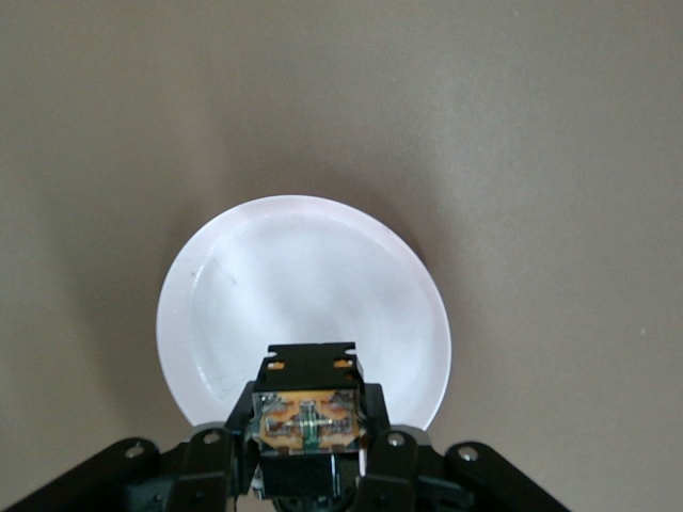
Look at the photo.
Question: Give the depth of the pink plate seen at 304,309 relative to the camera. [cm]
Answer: roughly 26.0 centimetres

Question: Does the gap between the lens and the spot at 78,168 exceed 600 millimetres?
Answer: no

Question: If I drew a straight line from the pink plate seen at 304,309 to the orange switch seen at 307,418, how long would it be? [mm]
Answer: roughly 128 millimetres

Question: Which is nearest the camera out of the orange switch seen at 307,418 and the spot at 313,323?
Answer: the orange switch seen at 307,418

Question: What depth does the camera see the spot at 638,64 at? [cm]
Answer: roughly 21.4 centimetres

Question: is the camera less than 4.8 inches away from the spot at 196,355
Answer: no

